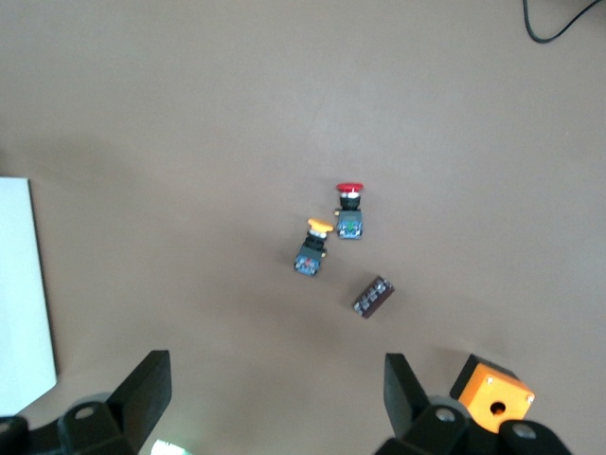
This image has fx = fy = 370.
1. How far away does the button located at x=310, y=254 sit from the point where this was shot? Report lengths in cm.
roughly 53.2 cm
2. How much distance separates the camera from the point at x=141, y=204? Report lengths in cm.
roughly 57.4 cm
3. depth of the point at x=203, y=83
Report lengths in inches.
roughly 21.3 in
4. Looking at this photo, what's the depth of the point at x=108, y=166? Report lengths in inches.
roughly 22.5 in
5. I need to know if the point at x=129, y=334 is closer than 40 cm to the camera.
no
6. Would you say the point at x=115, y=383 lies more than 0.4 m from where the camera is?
yes
